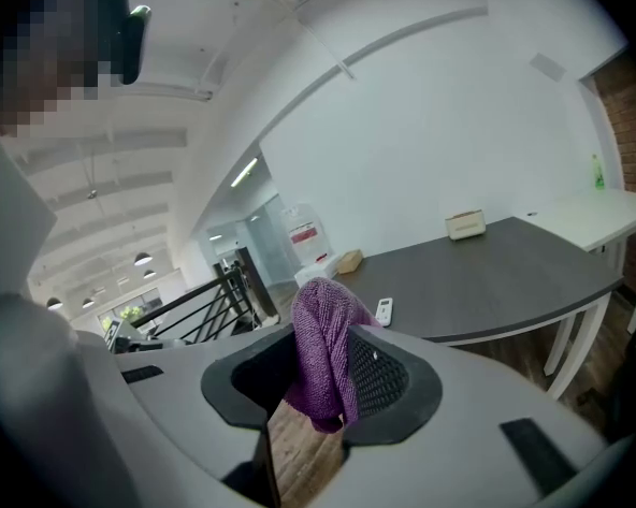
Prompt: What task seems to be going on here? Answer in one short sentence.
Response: The gripper seems to be holding a cloth near a table, perhaps to wipe it or put the cloth down.

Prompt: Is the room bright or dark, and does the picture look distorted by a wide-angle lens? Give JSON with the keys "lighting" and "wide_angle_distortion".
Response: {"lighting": "bright", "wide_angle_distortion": true}

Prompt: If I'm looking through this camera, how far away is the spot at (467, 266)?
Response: approximately 19.4 inches

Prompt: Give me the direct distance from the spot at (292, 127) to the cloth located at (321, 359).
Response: approximately 59.3 inches

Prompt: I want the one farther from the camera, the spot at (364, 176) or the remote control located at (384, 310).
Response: the spot at (364, 176)

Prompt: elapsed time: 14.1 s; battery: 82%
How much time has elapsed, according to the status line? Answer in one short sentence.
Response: The elapsed time is 14.1 s.

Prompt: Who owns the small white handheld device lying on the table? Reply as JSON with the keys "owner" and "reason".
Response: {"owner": null, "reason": "The photo does not show who owns it, so I can't tell."}

